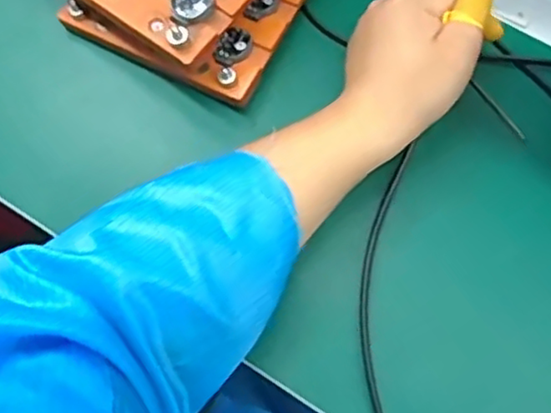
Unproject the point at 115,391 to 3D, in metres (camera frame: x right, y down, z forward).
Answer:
(-0.069, 0.079, 0.307)

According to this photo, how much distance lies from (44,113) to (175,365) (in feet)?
0.679

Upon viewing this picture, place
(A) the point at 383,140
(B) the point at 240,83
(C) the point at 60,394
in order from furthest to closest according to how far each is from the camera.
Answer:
(B) the point at 240,83
(A) the point at 383,140
(C) the point at 60,394

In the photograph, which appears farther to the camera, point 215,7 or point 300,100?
point 300,100

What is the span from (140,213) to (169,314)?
5.6 centimetres

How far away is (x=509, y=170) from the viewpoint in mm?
444

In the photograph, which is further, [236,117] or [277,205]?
[236,117]

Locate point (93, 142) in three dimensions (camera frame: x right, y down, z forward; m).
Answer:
(-0.126, -0.046, 0.467)

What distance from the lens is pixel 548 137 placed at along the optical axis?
43.7 cm

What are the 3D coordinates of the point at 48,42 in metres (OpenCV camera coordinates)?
(-0.164, -0.120, 0.478)

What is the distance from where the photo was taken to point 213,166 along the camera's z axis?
0.389 meters

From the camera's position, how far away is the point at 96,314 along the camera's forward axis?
0.327m

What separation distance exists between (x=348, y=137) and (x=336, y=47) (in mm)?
98

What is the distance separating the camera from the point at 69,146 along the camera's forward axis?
0.465 m

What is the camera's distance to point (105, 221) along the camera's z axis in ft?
1.200

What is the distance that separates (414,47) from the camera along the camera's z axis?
377 millimetres

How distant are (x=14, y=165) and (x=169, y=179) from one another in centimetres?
13.8

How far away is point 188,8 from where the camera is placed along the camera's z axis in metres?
0.410

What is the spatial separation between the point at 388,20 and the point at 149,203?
0.179 metres

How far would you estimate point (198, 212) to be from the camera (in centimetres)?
36.8

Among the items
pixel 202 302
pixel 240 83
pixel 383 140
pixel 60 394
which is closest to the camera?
pixel 60 394

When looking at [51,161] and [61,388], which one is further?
[51,161]

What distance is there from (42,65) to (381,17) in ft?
0.808
